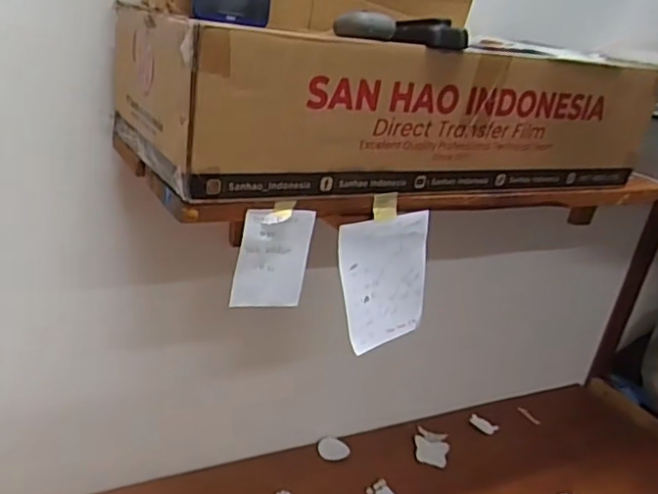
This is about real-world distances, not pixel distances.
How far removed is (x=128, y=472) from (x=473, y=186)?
0.786 m

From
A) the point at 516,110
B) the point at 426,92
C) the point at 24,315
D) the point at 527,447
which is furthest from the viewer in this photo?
the point at 527,447

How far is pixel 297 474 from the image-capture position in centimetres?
117.3

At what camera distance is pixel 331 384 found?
4.149 feet

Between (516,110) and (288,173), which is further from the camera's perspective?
(516,110)

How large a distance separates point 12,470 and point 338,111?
84.9 cm

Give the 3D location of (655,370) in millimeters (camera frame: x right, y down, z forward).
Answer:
(791, 300, 1569)

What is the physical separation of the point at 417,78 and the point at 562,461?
1057mm

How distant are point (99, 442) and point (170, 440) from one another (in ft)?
0.423

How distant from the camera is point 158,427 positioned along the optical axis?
3.550 feet

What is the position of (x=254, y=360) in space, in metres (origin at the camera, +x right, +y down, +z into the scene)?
(-0.142, 0.214, 1.141)

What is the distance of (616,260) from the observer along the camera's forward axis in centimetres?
150.2

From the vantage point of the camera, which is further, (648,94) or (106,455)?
(106,455)

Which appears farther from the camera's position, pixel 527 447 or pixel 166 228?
pixel 527 447

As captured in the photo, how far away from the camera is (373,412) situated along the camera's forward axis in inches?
52.41

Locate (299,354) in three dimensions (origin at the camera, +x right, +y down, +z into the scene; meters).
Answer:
(-0.061, 0.215, 1.219)

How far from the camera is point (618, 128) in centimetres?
82.2

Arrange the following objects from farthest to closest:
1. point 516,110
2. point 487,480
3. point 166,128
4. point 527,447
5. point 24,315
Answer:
1. point 527,447
2. point 487,480
3. point 24,315
4. point 516,110
5. point 166,128

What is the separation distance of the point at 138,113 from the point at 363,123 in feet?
0.815

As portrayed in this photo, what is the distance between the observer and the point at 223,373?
1.113 m

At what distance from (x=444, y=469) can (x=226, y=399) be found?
469 millimetres

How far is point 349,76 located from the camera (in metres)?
0.578

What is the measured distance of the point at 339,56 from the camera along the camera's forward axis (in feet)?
1.852
